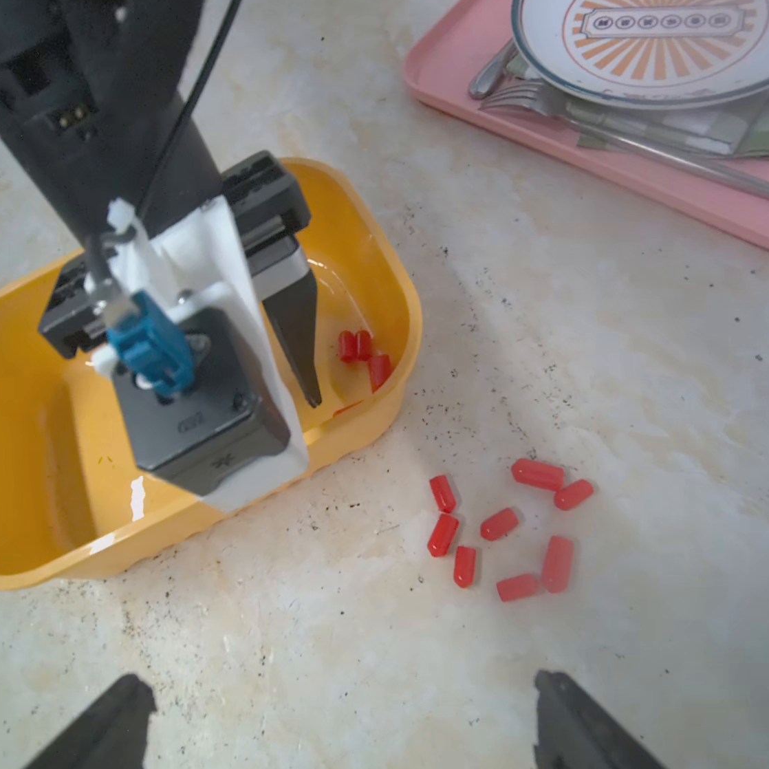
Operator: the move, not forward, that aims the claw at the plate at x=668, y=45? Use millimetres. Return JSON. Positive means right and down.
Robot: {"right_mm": 206, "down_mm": -155}
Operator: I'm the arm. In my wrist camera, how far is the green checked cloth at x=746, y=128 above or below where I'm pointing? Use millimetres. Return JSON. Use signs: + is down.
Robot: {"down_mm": -108}
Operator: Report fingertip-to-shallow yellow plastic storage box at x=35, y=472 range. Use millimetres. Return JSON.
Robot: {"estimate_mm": 256}
